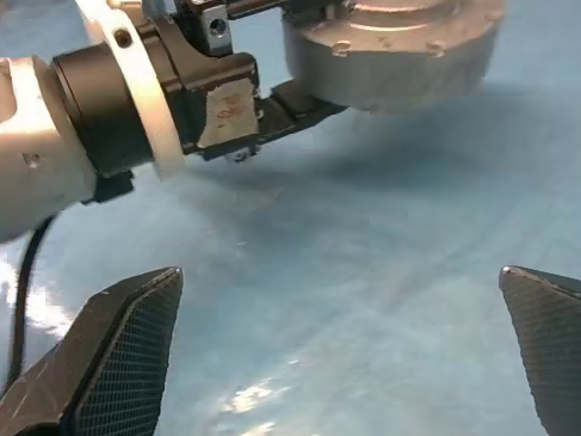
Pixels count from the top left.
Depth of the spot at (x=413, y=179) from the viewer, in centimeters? 23.0 cm
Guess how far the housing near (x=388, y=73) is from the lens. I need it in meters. 0.170 m
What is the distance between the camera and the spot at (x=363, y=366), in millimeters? 173 mm
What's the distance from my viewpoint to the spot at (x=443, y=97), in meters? 0.183 m
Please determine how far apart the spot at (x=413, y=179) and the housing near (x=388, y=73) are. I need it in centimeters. 7.3 cm
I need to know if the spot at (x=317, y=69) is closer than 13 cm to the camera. no
